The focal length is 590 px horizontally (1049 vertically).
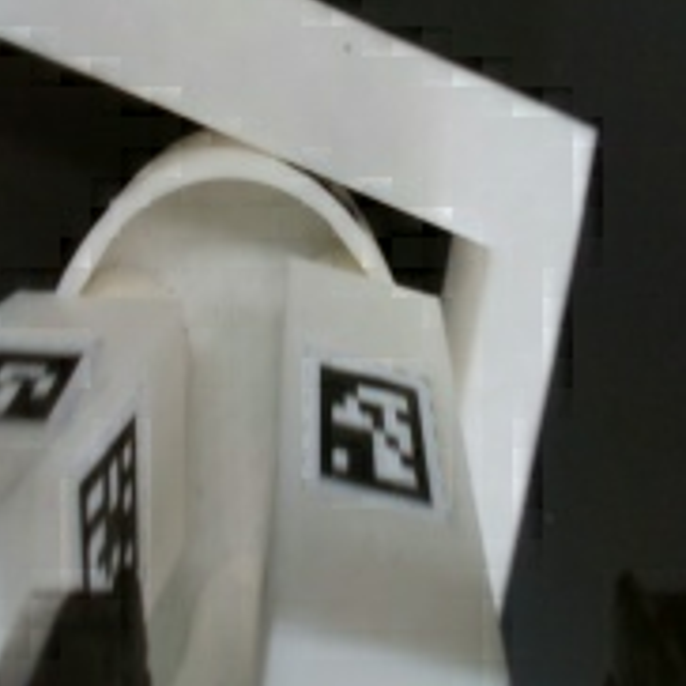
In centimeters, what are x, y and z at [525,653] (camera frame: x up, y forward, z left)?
(-5.7, 19.7, -6.0)

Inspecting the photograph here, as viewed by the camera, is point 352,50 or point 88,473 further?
point 352,50

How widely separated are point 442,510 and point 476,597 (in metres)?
0.011

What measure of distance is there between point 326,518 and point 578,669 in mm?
142

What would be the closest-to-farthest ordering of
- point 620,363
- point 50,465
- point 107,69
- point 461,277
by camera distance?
point 50,465, point 107,69, point 461,277, point 620,363

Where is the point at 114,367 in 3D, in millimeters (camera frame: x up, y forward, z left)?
(-3, 114, 44)

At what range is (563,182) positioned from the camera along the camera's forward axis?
0.141m

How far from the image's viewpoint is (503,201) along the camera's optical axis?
140mm

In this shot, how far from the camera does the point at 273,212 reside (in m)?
0.152

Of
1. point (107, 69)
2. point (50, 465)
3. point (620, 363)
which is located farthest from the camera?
point (620, 363)

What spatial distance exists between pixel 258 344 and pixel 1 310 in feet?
0.198

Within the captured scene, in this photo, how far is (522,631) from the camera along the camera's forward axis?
0.642 ft

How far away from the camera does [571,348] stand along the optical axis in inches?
7.12

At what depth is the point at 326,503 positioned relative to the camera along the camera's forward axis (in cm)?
9.5

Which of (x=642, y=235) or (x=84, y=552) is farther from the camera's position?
(x=642, y=235)

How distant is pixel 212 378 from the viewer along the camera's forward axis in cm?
16.1

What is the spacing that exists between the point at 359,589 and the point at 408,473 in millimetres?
12

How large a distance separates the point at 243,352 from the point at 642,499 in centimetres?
13.0

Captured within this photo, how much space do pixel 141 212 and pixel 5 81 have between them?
4.0cm

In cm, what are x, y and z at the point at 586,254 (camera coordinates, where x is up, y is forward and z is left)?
(1.5, 17.6, -7.2)

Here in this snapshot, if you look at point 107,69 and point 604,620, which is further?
point 604,620

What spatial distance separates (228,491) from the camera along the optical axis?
16.7 centimetres

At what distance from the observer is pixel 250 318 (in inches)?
6.25
